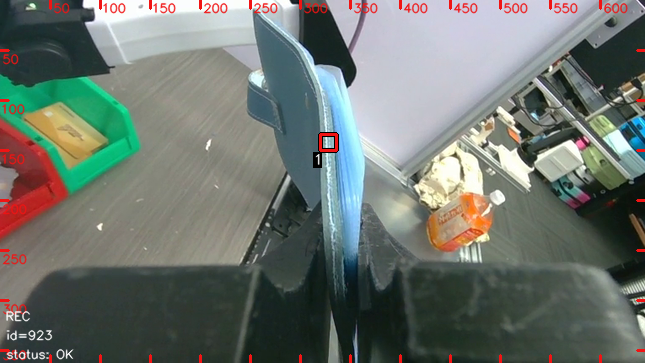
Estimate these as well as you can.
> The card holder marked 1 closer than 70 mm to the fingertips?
Yes.
